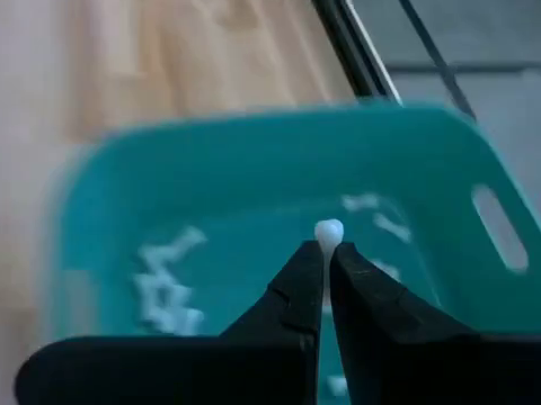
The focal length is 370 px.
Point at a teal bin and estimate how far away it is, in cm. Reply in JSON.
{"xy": [277, 169], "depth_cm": 20.2}
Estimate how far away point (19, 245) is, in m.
0.191
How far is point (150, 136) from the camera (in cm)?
15.0
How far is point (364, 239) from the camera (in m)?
0.234
